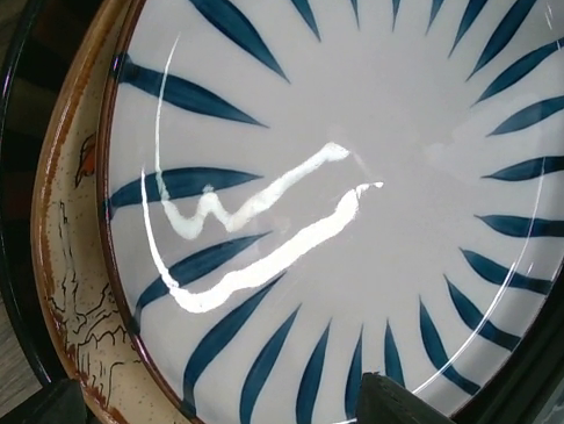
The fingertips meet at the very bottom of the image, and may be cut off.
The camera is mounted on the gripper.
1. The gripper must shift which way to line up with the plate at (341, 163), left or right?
right
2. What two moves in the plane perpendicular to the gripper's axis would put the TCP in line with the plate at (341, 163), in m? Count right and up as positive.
0.040, 0.032
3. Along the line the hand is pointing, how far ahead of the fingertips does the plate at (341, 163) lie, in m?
0.074
